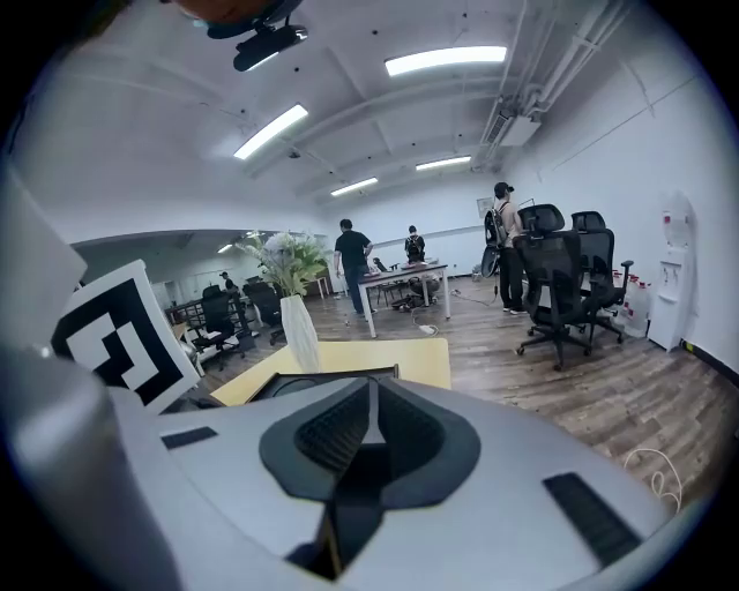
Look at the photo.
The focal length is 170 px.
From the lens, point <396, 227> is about 16.5 feet away.
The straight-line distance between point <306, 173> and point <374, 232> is 8.3 feet.
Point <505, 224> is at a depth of 5.7 feet.
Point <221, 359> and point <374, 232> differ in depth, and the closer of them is point <221, 359>.
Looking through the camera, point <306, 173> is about 11.7 feet away.
